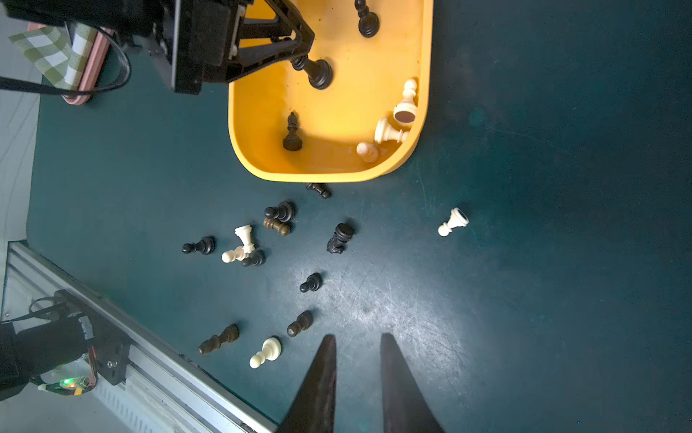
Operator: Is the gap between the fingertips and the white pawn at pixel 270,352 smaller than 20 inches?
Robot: yes
